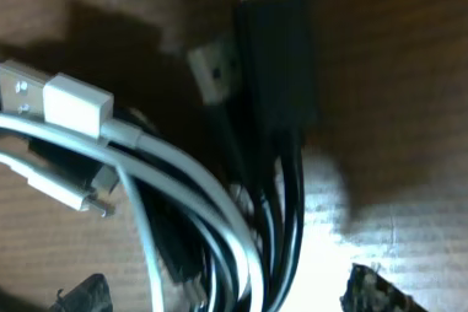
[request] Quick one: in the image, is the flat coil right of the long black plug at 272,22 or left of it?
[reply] Left.
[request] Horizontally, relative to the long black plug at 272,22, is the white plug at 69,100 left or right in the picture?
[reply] Left.
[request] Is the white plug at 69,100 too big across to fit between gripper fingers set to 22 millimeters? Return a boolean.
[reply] False
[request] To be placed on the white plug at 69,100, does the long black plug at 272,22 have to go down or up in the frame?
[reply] Down.
